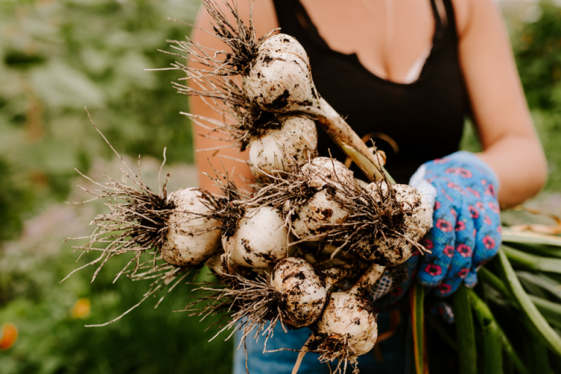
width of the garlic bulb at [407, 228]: 0.057 m
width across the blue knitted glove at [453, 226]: 0.103 m
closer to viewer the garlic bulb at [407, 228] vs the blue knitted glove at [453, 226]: The garlic bulb
